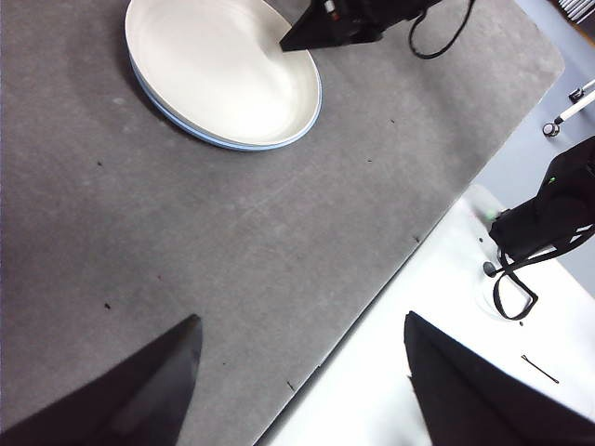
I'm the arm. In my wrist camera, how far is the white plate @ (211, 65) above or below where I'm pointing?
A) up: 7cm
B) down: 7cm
A
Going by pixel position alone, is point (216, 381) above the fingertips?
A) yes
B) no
B
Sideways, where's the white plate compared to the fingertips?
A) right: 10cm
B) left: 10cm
B
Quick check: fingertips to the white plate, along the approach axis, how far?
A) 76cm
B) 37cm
B
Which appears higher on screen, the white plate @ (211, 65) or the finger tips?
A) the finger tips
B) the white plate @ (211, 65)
B
